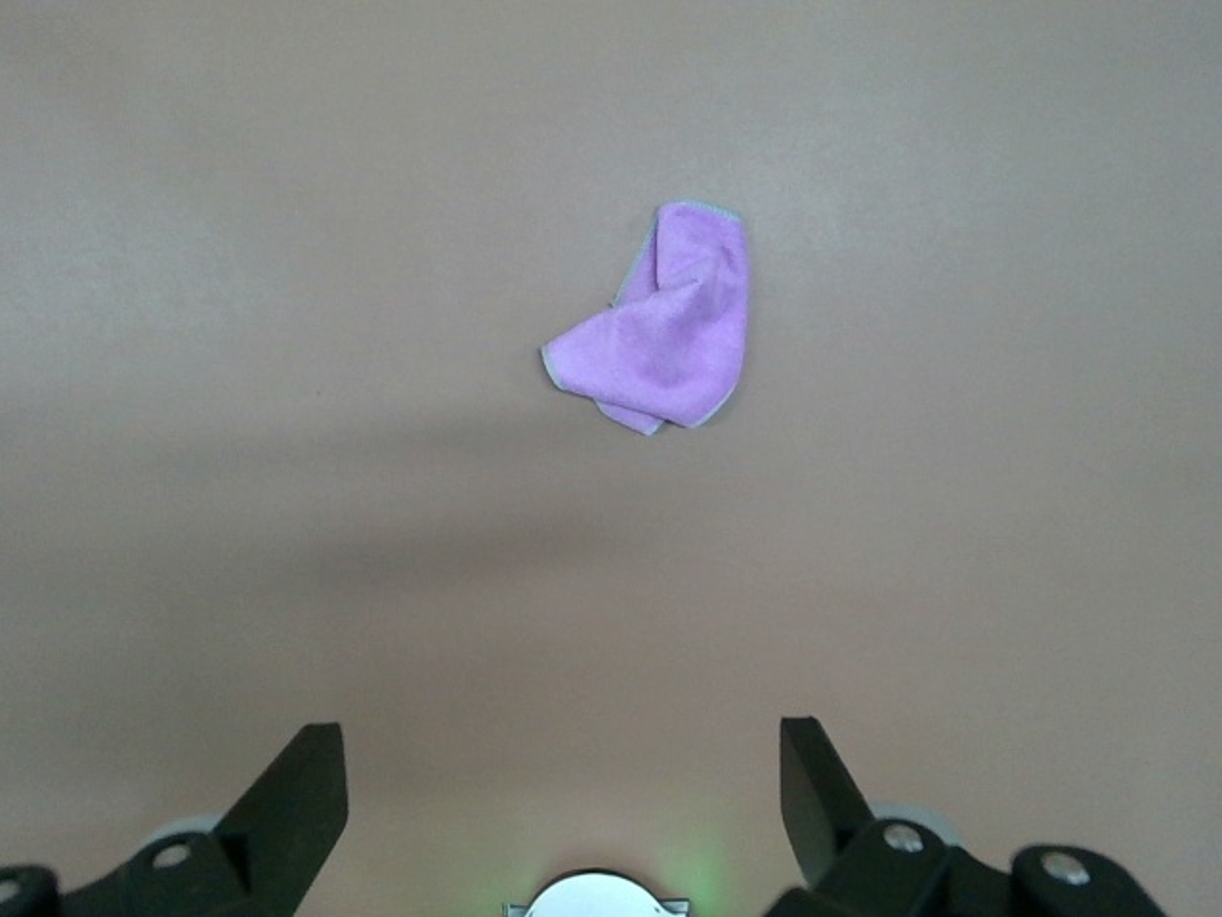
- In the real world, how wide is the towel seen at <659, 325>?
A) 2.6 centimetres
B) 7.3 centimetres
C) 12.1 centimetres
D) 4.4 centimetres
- C) 12.1 centimetres
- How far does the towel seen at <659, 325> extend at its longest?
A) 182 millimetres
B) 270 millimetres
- A) 182 millimetres
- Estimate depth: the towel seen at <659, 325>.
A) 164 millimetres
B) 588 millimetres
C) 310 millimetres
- B) 588 millimetres
